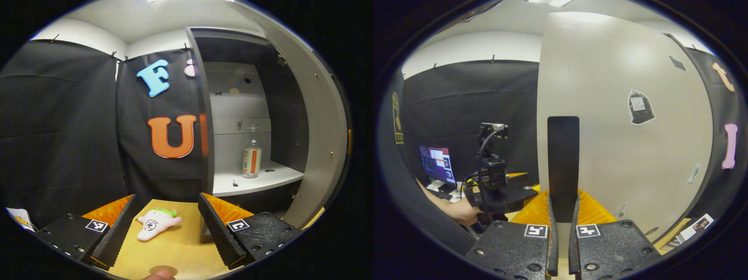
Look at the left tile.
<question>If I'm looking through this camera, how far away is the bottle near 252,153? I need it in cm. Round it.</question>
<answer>about 36 centimetres</answer>
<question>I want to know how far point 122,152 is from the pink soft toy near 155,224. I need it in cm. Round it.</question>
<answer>about 61 centimetres</answer>
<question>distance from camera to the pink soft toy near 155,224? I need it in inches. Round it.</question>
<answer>about 16 inches</answer>
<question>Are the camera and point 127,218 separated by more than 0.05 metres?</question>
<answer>yes</answer>
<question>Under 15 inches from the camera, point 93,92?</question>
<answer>no</answer>
